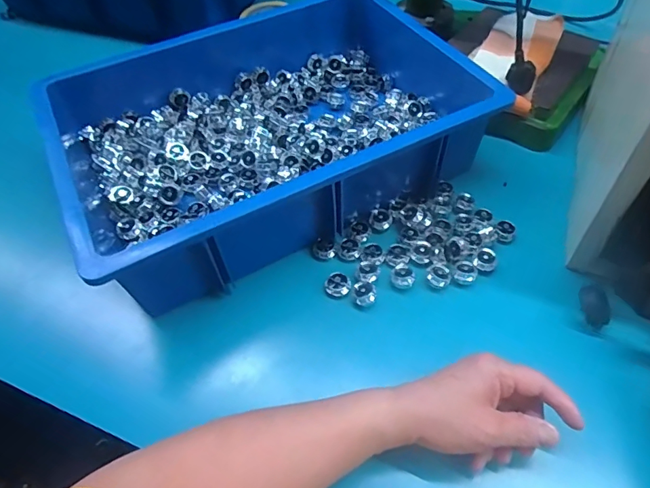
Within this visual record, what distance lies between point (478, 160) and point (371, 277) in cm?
22.4

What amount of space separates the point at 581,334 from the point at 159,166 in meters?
0.476

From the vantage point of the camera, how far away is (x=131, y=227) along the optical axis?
0.494 metres

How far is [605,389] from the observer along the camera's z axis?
1.335 ft

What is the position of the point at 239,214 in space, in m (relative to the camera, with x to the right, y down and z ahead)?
(-0.072, -0.026, 0.390)

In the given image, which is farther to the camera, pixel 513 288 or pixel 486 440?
pixel 513 288

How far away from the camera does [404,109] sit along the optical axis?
1.920 feet

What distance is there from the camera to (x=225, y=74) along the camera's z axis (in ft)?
2.090

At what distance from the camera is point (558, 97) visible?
0.559 metres

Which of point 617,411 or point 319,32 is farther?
point 319,32

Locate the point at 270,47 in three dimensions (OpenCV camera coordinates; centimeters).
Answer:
(-7.7, -27.9, 64.2)

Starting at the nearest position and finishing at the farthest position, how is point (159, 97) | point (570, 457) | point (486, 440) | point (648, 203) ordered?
point (486, 440) < point (570, 457) < point (648, 203) < point (159, 97)

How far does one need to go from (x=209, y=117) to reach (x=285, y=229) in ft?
0.756

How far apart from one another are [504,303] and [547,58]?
347mm

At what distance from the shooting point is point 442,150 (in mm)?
468

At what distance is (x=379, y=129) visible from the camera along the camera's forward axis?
0.563 metres

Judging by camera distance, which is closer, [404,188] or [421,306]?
[421,306]

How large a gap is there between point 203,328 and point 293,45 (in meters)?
0.416

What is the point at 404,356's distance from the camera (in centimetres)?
44.3

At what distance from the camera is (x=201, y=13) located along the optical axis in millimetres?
711

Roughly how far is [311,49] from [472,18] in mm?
257

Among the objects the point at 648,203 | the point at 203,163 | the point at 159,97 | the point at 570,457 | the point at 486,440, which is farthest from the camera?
the point at 159,97

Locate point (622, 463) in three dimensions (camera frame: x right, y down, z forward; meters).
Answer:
(0.248, 0.182, 0.380)
